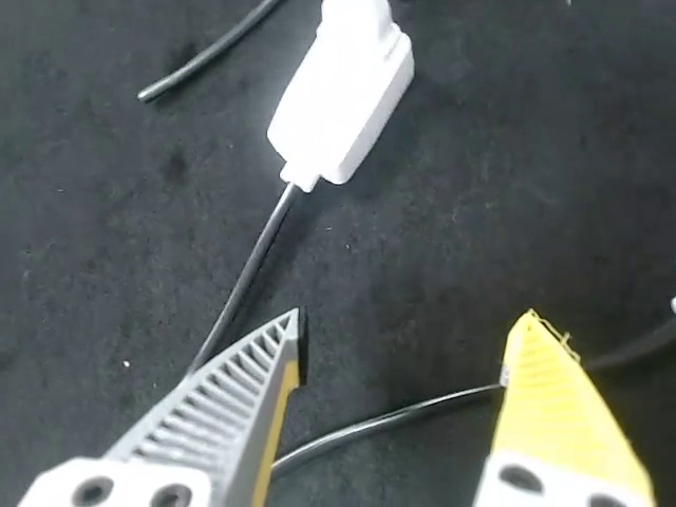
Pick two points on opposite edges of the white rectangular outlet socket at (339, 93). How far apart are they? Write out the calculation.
Real span ≈ 3.3 cm
Endpoints: (295, 73), (389, 115)
Span in the image = √((389 - 295)² + (115 - 73)²) = 103 px
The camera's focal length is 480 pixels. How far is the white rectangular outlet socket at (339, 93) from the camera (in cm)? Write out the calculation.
Depth = focal length · real span / span in the image = 480 · 3.3 / 103 = 15.4 cm
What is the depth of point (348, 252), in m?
0.157
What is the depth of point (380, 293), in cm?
15.2
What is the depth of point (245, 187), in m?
0.173
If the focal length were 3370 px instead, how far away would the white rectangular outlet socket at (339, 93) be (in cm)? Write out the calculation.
Depth = focal length · real span / span in the image = 3370 · 3.3 / 103 = 108.0 cm
